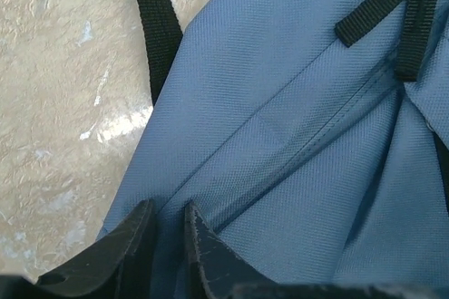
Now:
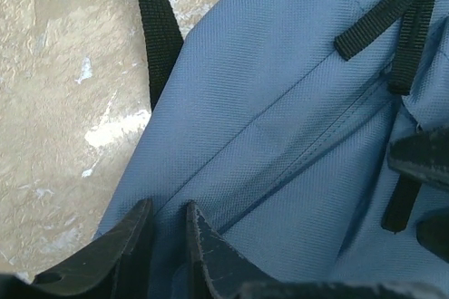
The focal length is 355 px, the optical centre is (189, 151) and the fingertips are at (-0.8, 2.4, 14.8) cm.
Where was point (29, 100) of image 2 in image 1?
[30, 62]
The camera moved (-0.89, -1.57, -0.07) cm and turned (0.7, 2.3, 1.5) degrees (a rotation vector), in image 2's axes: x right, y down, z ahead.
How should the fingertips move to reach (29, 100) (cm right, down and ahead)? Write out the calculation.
Same point in image 1: (30, 62)
Lens distortion: small
Without the rotation = (30, 62) rotated by (-0.7, -2.3, -1.5) degrees = (11, 69)
Shift in y = 69 - 100 = -31 px
Pixels from centre = 69 - 151 = -82 px
Depth = (focal length * move down - pixels from centre * move ahead) / shift = (355 * (-1.57) - (-82) * (-0.07)) / (-31) = (-557.35 - 5.74) / (-31) = -563.09 / (-31) = 18.2 cm
Right of the camera = (x - centre x) * depth / focal length = (29 - 189) * 18.2 / 355 = -8.2 cm
Down from the camera = (y - centre y) * depth / focal length = (100 - 151) * 18.2 / 355 = -2.6 cm
Offset = (right, down, depth) - fingertips = (-8.2, -2.6, 18.2) - (-0.8, 2.4, 14.8) = (-7.4, -5.0, 3.4) cm
Between the fingers? no
